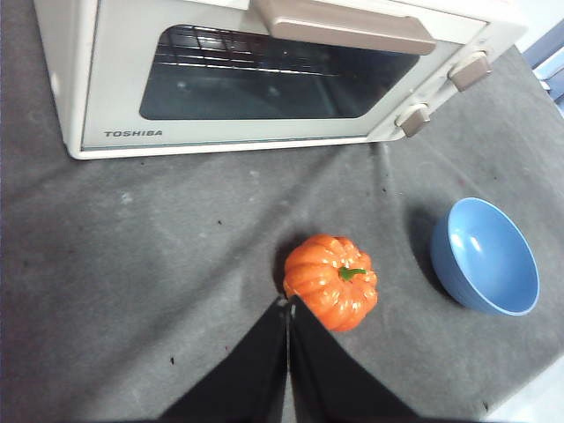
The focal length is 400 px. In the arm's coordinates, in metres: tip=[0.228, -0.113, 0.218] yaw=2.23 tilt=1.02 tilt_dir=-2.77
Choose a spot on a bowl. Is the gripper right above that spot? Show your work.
Bowl: pixel (485, 264)
Spot straight below the gripper: (171, 396)
Offset right in the image ≈ 0.353 m
Offset up in the image ≈ 0.171 m
Image right, in the arm's axes = (cos(yaw), sin(yaw)) = (cos(2.23), sin(2.23)) = (-0.612, 0.790)
Image up, in the arm's axes = (-sin(yaw), cos(yaw)) = (-0.790, -0.612)
Move = offset right * image right + offset up * image up = 0.353 * (-0.612, 0.790) + 0.171 * (-0.790, -0.612) = (-0.351, 0.174) m
New position = tip + move = (0.228, -0.113) + (-0.351, 0.174) = (-0.123, 0.061) m
Length of the move = sqrt((-0.351)^2 + 0.174^2) = 0.392 m
Lined up (within 0.02 m)? 0.392 >= 0.02, so no
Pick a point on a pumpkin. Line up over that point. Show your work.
Pumpkin: pixel (331, 275)
Spot straight below the gripper: (171, 396)
Offset right in the image ≈ 0.107 m
Offset up in the image ≈ 0.091 m
Image right, in the arm's axes = (cos(yaw), sin(yaw)) = (cos(2.23), sin(2.23)) = (-0.612, 0.790)
Image up, in the arm's axes = (-sin(yaw), cos(yaw)) = (-0.790, -0.612)
Move = offset right * image right + offset up * image up = 0.107 * (-0.612, 0.790) + 0.091 * (-0.790, -0.612) = (-0.137, 0.029) m
New position = tip + move = (0.228, -0.113) + (-0.137, 0.029) = (0.091, -0.084) m
Length of the move = sqrt((-0.137)^2 + 0.029^2) = 0.140 m
Lined up to begin with (within 0.02 m)? 0.140 >= 0.02, so no
